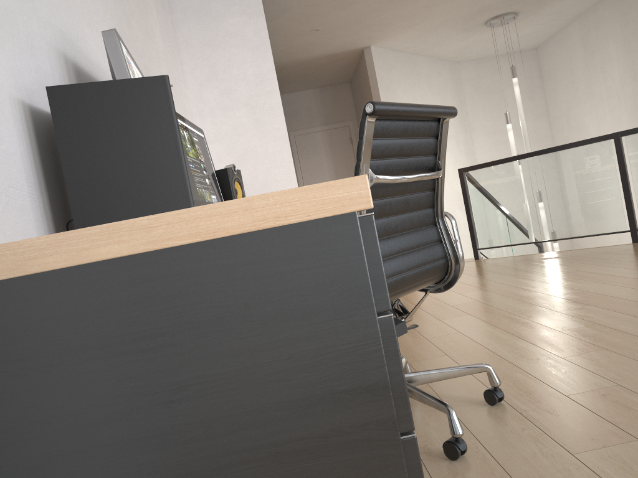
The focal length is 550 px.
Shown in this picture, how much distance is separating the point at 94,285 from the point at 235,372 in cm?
19

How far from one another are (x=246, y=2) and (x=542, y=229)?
3.57 m

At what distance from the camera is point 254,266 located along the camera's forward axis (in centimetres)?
66

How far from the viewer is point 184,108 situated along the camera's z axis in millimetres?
3376

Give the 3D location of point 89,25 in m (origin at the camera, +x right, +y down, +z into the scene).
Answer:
(-0.72, -0.67, 1.72)

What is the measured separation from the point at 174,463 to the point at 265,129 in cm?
316

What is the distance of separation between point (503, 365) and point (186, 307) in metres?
1.86

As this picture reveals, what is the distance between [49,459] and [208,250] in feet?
1.01

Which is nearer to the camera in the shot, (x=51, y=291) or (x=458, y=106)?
(x=51, y=291)

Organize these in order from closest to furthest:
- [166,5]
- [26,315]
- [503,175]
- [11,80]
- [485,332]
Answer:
[26,315] → [11,80] → [485,332] → [166,5] → [503,175]

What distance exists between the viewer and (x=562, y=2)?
254 inches

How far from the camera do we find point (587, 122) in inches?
292

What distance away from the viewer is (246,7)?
11.9 ft

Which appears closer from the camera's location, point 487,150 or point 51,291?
point 51,291

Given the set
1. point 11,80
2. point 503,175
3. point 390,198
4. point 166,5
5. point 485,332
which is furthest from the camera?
point 503,175

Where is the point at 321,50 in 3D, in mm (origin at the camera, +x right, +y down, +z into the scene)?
(25, -2211, 6460)

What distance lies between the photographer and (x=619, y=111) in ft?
22.0

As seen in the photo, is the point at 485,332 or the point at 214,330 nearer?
the point at 214,330

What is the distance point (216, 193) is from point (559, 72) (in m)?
6.87

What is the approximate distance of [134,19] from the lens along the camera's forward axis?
2.43m

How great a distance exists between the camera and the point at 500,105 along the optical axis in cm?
838

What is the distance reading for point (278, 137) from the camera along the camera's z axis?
3654 mm

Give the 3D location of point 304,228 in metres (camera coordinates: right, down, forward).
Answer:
(-0.02, -0.01, 0.66)
